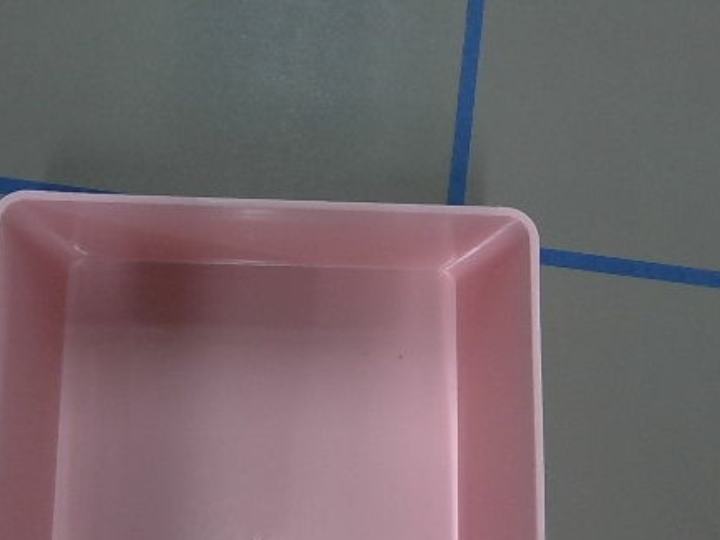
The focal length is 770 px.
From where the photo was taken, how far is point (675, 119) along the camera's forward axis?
19.51 inches

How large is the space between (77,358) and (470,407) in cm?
22.0

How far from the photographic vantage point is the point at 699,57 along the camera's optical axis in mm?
505

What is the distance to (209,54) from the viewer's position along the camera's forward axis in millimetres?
462

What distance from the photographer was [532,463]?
1.160 feet

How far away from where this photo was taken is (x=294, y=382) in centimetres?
43.4

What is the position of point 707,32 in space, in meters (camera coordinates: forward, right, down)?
(0.509, 0.215, -0.147)

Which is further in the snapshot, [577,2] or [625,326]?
[577,2]

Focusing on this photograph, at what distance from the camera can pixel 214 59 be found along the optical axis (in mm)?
461

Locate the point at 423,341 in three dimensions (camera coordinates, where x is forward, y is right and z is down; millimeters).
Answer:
(449, 36, 42)

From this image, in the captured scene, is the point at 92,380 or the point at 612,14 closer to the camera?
the point at 92,380

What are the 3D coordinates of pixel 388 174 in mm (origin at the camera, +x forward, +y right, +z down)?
(464, 16, -56)

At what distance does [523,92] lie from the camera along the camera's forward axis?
1.591 feet

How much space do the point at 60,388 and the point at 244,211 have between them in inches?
6.20

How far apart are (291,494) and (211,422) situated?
0.060 m

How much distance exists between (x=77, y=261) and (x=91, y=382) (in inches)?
2.70

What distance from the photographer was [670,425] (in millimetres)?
462

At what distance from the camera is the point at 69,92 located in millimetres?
446

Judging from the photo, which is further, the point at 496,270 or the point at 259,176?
the point at 259,176

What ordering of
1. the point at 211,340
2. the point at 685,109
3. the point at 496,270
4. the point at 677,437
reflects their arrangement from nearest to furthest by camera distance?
the point at 496,270, the point at 211,340, the point at 677,437, the point at 685,109

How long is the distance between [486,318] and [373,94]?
0.510 ft

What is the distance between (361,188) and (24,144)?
19.8 cm

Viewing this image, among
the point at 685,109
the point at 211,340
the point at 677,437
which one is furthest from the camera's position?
the point at 685,109
